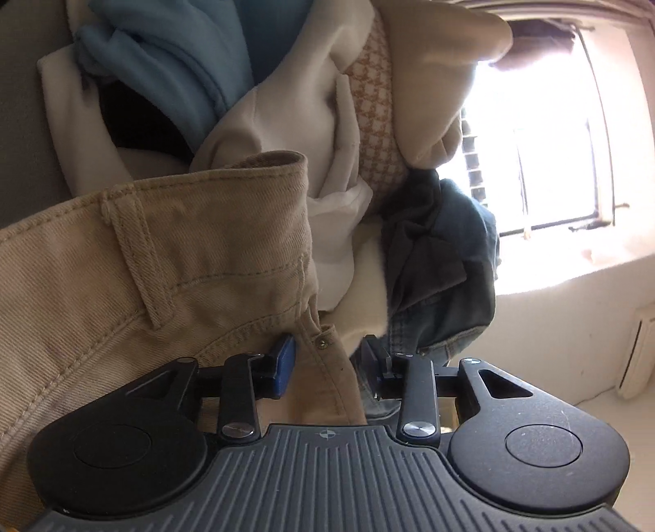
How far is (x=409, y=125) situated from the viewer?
23.1cm

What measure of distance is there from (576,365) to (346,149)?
2.347 meters

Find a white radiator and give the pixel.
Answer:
(639, 356)

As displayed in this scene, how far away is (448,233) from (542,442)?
230 mm

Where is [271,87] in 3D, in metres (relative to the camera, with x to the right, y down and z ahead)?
(-0.024, -0.076, 0.112)

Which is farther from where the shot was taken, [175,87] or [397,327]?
[397,327]

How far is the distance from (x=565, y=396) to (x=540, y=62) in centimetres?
240.1

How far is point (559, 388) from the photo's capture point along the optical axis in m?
1.646

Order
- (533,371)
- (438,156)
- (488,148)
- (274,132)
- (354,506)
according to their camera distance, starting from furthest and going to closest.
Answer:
1. (488,148)
2. (533,371)
3. (438,156)
4. (274,132)
5. (354,506)

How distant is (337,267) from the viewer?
213 mm

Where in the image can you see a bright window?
[545,135]

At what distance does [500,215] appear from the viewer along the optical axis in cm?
203.0

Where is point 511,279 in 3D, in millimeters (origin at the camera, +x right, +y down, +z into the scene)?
(1100, 62, 1617)

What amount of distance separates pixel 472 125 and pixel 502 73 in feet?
1.607

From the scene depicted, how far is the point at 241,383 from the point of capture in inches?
3.23

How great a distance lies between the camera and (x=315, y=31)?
0.114 metres

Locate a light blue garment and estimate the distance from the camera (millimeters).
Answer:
[172, 61], 85 millimeters

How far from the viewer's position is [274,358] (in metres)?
0.106

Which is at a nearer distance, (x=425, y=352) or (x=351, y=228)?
(x=351, y=228)

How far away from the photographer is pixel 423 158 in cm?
25.2
